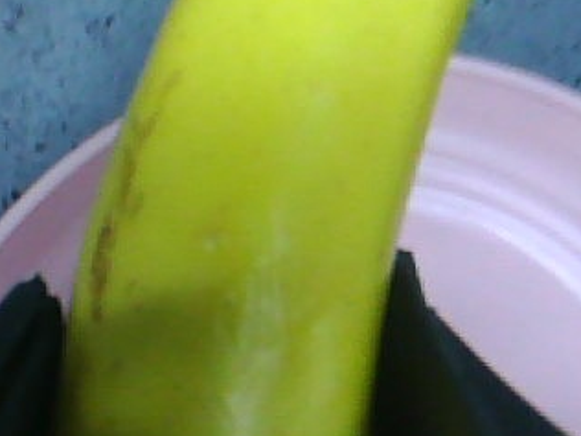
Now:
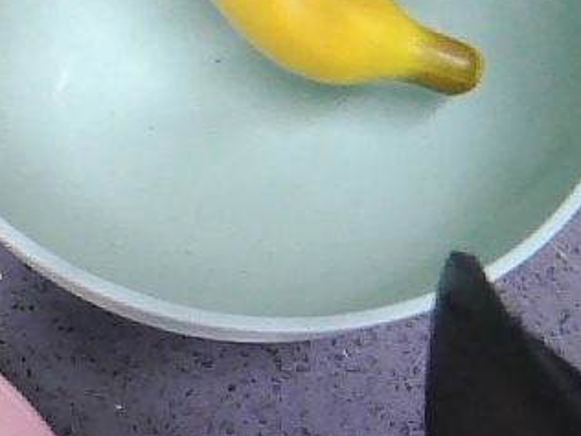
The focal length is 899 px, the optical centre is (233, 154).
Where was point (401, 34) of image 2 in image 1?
out of view
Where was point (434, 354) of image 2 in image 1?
on the gripper
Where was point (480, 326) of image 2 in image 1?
on the gripper
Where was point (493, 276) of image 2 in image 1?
out of view
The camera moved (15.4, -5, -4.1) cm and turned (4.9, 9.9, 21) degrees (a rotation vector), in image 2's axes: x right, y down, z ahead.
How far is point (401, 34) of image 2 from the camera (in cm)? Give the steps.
In image 1: out of view, so can't triangulate
Estimated depth ≈ 24.8 cm
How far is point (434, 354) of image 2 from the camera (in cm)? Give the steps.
In image 1: it moves with the camera, so can't triangulate
Estimated depth ≈ 11.6 cm
